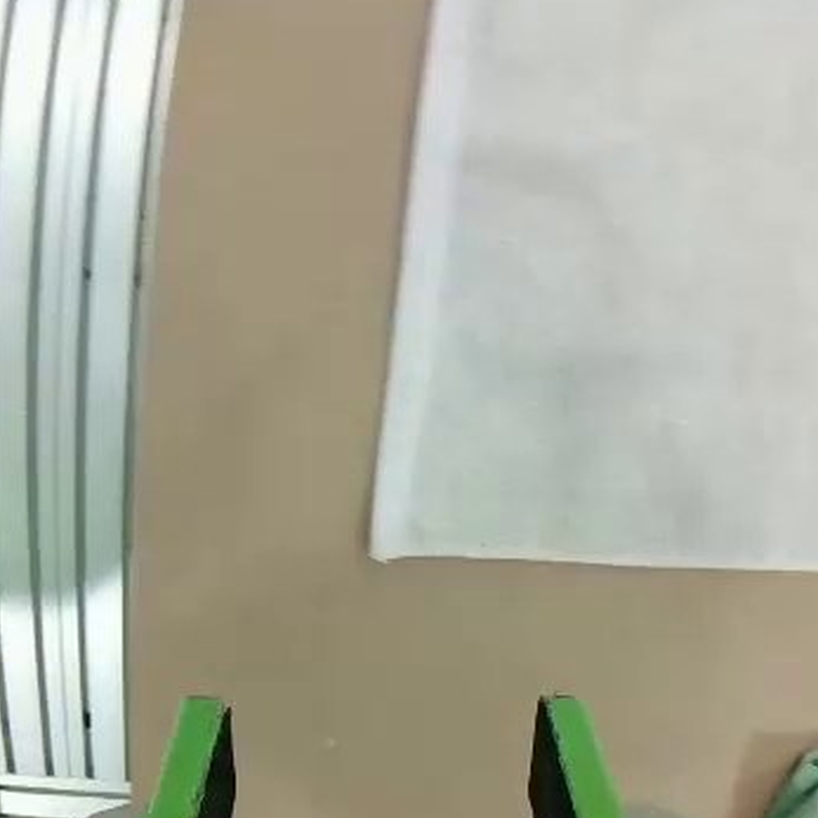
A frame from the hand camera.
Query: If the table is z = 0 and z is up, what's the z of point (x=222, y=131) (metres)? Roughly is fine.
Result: 0.00 metres
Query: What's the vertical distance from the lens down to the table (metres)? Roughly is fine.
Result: 0.35 metres
